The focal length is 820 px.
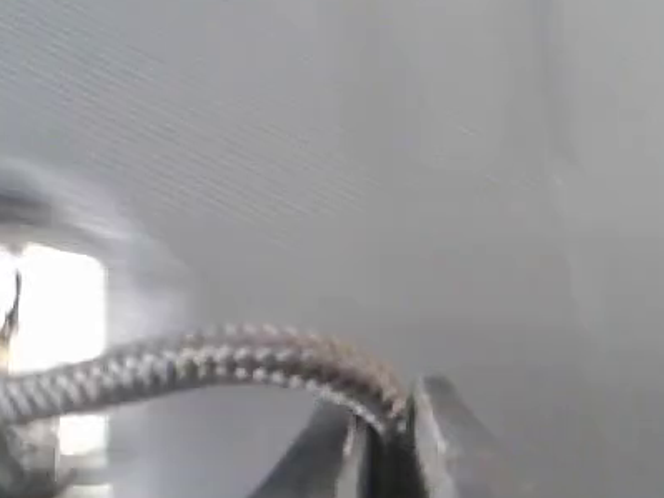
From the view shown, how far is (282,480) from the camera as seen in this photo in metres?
0.086

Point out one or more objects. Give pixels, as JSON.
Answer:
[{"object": "cord", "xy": [168, 365]}]

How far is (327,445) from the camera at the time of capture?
94mm

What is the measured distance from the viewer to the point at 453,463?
8.9 cm

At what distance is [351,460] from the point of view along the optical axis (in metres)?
0.091
